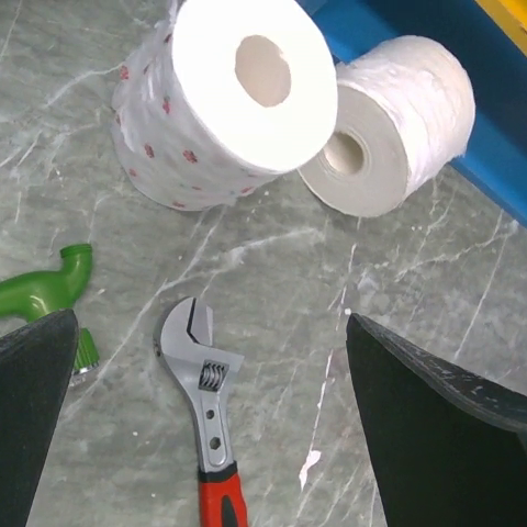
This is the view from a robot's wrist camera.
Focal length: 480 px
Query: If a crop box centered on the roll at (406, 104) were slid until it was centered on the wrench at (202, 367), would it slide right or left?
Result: left
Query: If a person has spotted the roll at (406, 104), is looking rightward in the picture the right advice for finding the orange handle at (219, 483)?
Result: no
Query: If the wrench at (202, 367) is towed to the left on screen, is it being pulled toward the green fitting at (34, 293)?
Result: yes
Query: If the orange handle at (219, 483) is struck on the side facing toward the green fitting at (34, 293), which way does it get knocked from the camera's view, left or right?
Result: right
